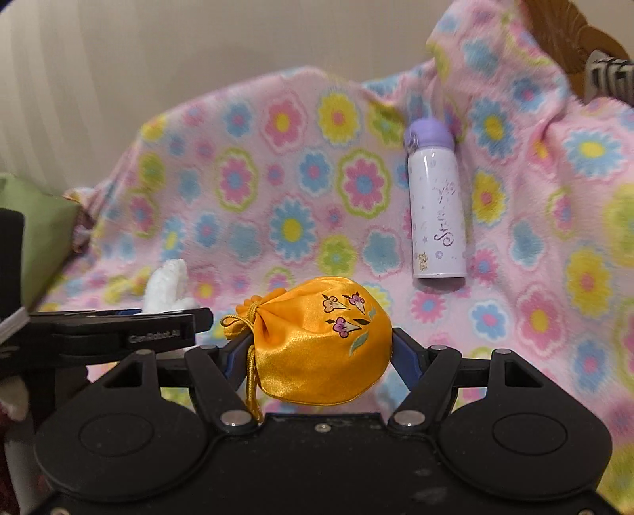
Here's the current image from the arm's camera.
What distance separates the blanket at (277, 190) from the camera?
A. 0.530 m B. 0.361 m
B
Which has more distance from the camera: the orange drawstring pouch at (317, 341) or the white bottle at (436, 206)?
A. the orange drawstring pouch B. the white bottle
B
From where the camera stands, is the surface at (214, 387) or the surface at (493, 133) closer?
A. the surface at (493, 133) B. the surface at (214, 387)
B
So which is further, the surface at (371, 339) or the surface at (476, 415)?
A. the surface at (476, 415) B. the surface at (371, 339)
B
